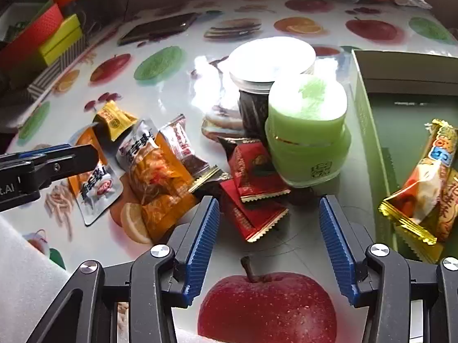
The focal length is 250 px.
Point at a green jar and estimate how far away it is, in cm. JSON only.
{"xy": [308, 135], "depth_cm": 14.0}
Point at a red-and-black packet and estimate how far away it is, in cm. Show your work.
Location: (253, 220)
Edge pixels: (225, 181), (270, 228)
Apparent size = sqrt((270 - 225)^2 + (228 - 181)^2) = 65 px
Physical size ≈ 4.2 cm
Distance from the camera = focal length * physical size / apparent size = 250 * 4.2 / 65 = 16.2 cm
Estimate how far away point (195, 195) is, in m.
0.165
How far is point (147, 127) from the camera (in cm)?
21.6
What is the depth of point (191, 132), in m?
0.232
